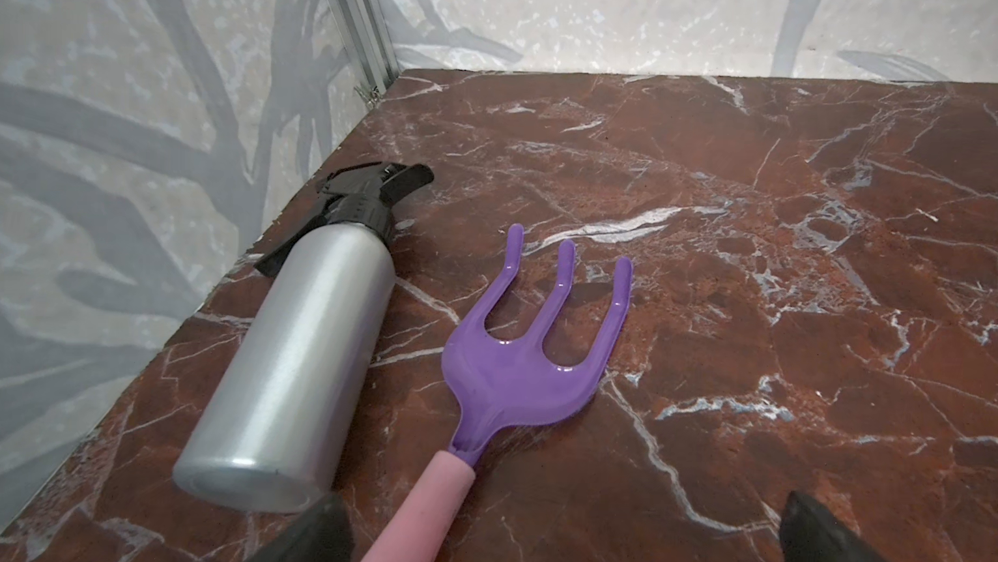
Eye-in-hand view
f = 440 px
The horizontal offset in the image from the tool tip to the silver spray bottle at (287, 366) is one hundred four millimetres left.
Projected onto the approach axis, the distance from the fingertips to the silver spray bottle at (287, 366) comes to sixty-nine millimetres.
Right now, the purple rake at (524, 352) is one hundred seven millimetres from the gripper tips.
